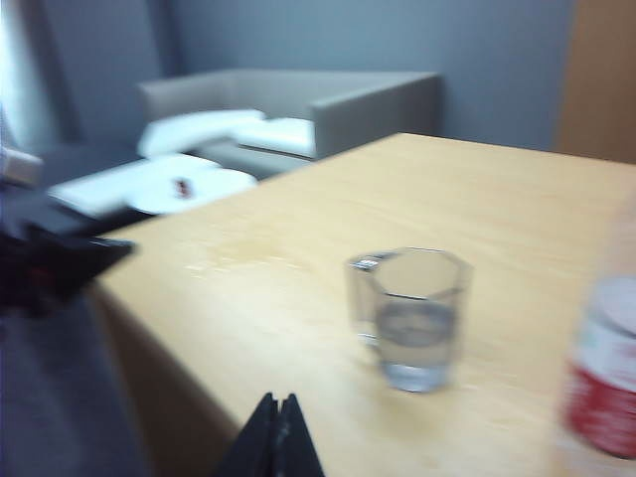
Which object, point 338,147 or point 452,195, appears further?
point 338,147

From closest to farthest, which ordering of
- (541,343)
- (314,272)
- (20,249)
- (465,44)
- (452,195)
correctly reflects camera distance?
(20,249), (541,343), (314,272), (452,195), (465,44)

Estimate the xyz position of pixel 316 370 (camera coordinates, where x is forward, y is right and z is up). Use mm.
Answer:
(416, -7, -123)

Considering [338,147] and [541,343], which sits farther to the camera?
[338,147]

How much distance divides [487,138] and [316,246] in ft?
4.957

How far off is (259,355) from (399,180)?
51.7cm

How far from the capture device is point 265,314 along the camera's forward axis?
50.1cm

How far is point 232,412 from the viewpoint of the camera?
38.0 centimetres

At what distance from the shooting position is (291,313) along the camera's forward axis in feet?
1.637

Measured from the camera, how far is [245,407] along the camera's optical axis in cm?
38.3

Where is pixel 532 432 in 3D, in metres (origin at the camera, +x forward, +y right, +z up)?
(0.339, 0.155, -0.146)

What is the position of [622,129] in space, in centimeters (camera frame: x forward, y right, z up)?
(129.1, 85.1, 30.6)

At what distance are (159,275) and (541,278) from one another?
0.474 m

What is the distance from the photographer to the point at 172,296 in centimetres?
55.2

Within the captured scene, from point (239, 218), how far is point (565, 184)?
0.552 m

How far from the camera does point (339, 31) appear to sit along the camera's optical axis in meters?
2.237

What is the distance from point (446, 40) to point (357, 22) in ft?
1.576

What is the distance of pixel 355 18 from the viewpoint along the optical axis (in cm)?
214.8

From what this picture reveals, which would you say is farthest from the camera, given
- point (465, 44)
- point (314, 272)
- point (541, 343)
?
point (465, 44)

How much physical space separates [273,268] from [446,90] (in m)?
1.647

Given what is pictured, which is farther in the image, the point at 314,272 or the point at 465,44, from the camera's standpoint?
the point at 465,44

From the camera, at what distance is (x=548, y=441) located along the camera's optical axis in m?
0.331

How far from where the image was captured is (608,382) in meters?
0.277
